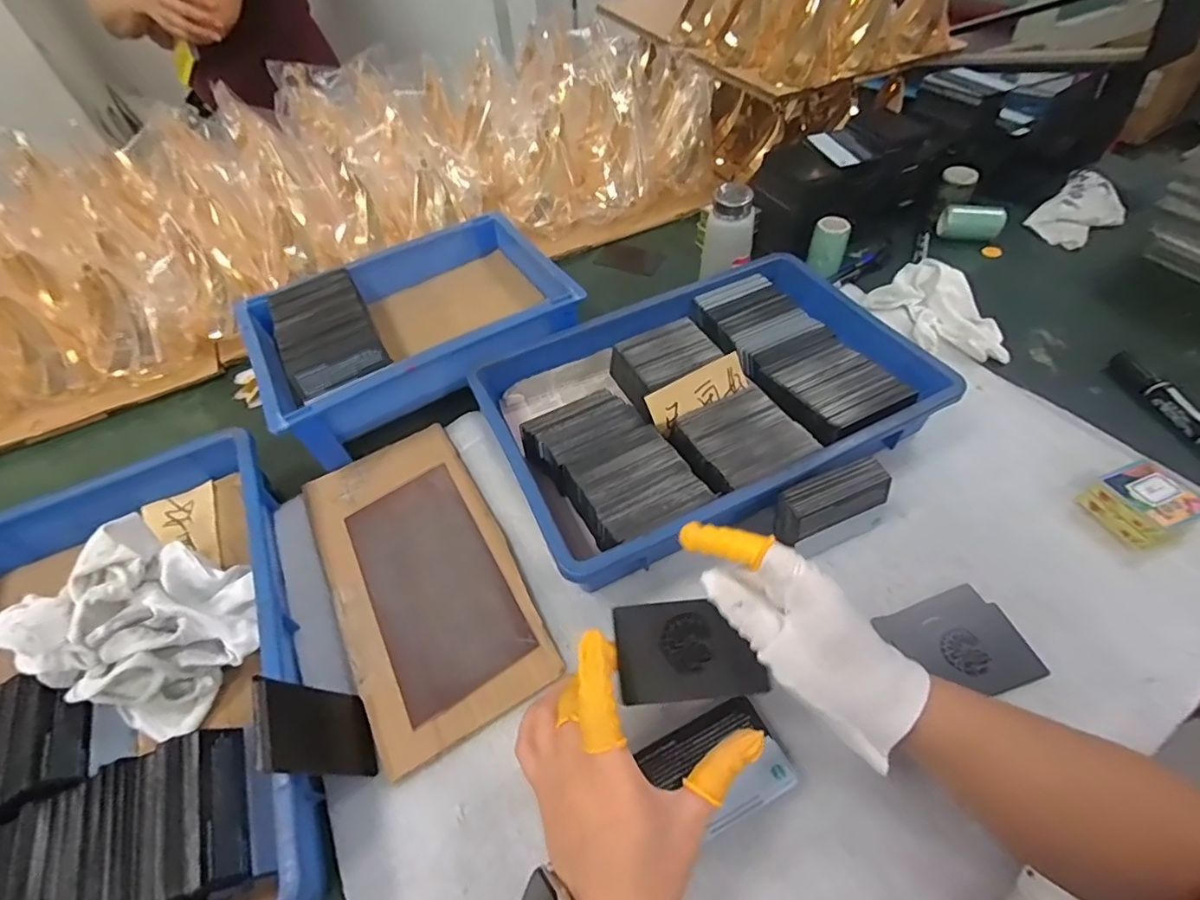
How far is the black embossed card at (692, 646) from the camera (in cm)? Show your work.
Edge pixels: (619, 683), (767, 670)
Actual size ~ 8.5 cm
Size in pixels = sqrt((767 - 619)**2 + (683 - 670)**2) = 149 px
Focal length ~ 540 px
Depth = focal length * actual size / size in pixels = 540 * 8.5 / 149 = 30.8 cm
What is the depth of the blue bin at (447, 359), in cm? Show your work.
Edge pixels: (262, 408), (586, 293)
Actual size ~ 36.0 cm
Size in pixels = sqrt((586 - 262)**2 + (408 - 293)**2) = 344 px
Depth = focal length * actual size / size in pixels = 540 * 36.0 / 344 = 56.5 cm
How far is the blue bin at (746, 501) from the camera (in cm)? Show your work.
Edge pixels: (551, 558), (950, 367)
Actual size ~ 40.8 cm
Size in pixels = sqrt((950 - 551)**2 + (558 - 367)**2) = 442 px
Depth = focal length * actual size / size in pixels = 540 * 40.8 / 442 = 49.8 cm
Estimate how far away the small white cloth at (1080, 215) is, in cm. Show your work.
Edge pixels: (1112, 183), (1050, 245)
Actual size ~ 11.4 cm
Size in pixels = sqrt((1112 - 1050)**2 + (245 - 183)**2) = 88 px
Depth = focal length * actual size / size in pixels = 540 * 11.4 / 88 = 70.0 cm
